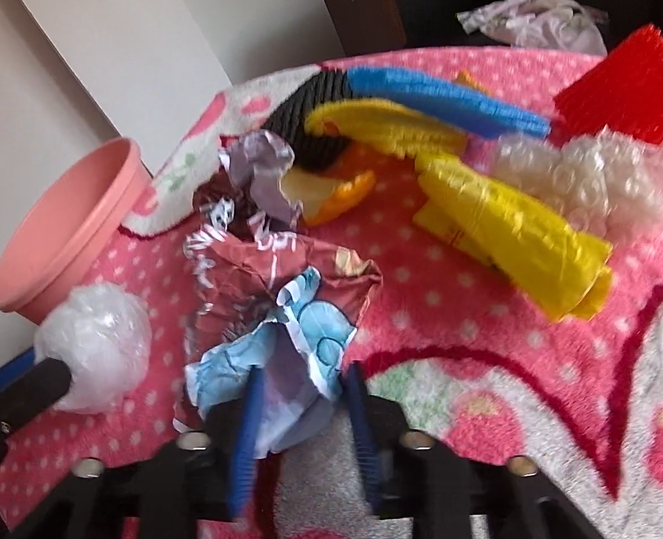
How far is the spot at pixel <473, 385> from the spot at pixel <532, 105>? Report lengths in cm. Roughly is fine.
Measured in 3D, the distance from the spot at pixel <473, 385> to the spot at pixel <532, 105> is 19 cm.
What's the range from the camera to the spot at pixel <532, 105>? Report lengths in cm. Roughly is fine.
In camera coordinates, the spot at pixel <532, 105> has a depth of 19 cm.
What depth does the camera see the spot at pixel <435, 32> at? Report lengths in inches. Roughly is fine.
The distance between the lens and the spot at pixel <435, 32> is 24 in.
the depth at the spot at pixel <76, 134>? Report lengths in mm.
The distance between the lens and the spot at pixel <76, 134> is 625 mm.
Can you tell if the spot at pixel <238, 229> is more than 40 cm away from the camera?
No.
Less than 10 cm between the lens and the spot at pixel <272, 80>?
No.
